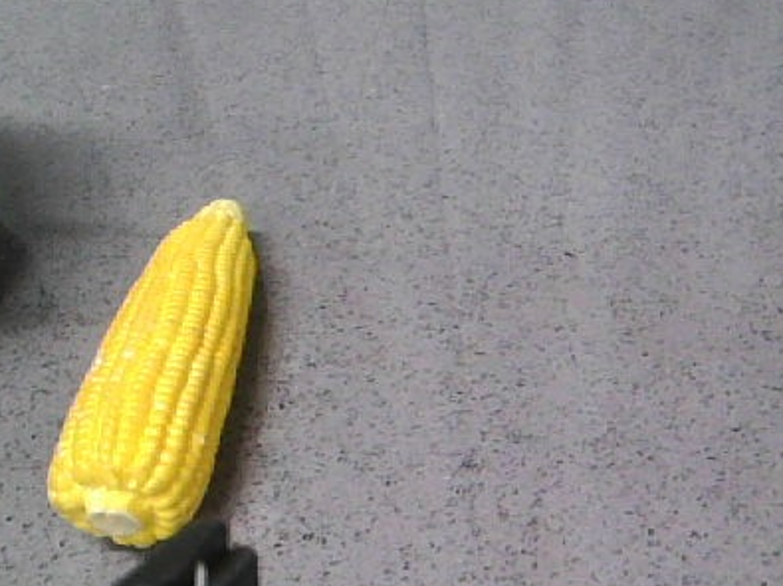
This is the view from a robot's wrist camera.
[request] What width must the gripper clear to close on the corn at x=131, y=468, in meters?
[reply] 0.048 m
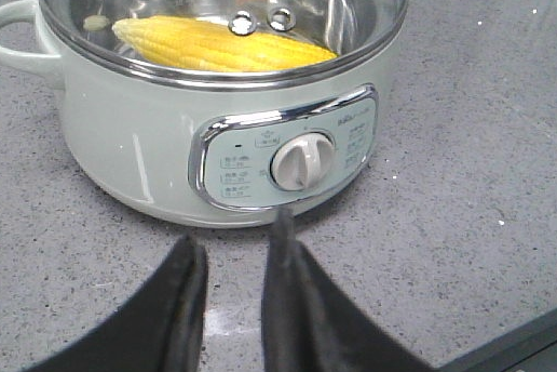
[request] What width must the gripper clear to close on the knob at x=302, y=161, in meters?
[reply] 0.039 m
